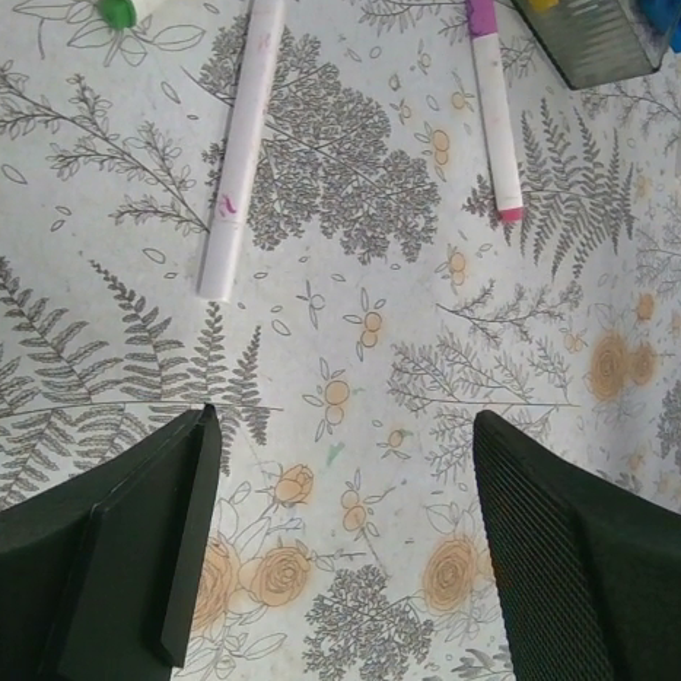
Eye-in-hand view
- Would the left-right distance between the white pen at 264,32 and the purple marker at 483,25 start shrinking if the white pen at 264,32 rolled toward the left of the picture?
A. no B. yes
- A
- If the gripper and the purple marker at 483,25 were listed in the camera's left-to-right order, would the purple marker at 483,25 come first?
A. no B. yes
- A
